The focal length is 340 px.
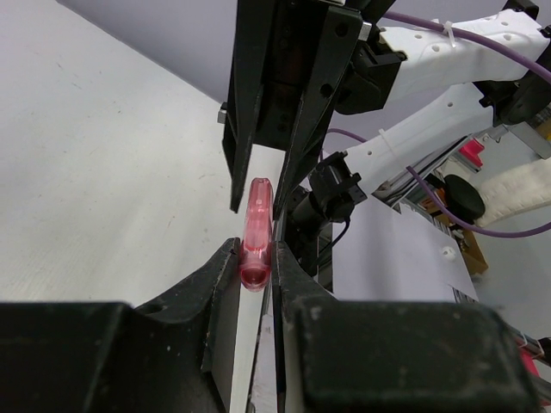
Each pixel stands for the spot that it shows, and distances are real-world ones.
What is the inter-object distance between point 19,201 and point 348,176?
0.410m

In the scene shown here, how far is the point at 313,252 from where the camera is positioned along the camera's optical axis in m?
0.578

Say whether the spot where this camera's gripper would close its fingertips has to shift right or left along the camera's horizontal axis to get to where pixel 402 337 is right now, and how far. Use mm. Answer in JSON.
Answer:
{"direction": "right", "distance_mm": 18}

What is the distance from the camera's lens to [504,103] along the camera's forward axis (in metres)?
0.413

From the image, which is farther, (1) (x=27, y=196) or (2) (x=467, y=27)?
(1) (x=27, y=196)

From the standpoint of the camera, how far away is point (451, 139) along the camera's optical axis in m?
0.456

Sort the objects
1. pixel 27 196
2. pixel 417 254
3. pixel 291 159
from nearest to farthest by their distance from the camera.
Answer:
pixel 291 159 → pixel 27 196 → pixel 417 254

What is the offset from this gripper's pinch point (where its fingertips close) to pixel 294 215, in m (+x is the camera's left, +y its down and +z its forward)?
(-0.048, -0.007, 0.436)

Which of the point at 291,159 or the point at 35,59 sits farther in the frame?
the point at 35,59

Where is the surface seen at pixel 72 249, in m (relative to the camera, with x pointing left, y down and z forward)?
(0.212, 0.043, 0.362)

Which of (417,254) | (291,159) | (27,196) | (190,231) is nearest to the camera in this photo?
(291,159)

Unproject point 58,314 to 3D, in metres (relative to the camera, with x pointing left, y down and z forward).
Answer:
(0.021, 0.011, 0.034)

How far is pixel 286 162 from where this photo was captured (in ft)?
0.641

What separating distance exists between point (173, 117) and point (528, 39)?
50.1 cm

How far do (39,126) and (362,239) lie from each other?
591mm

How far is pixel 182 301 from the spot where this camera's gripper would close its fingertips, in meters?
0.071

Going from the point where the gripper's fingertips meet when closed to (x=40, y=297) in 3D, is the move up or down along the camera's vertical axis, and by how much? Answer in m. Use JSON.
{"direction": "down", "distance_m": 0.067}

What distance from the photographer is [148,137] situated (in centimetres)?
52.9

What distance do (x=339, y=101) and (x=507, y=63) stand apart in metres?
0.210

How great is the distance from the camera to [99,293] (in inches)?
13.81

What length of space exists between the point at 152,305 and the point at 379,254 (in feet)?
2.277

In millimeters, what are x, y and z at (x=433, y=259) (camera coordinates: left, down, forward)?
(-413, 125, 844)

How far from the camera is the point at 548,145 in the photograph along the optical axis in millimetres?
514

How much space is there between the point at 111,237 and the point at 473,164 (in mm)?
1524

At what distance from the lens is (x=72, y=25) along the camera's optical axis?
1.923 ft

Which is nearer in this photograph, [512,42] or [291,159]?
[291,159]

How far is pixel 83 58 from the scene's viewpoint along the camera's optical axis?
1.809 feet
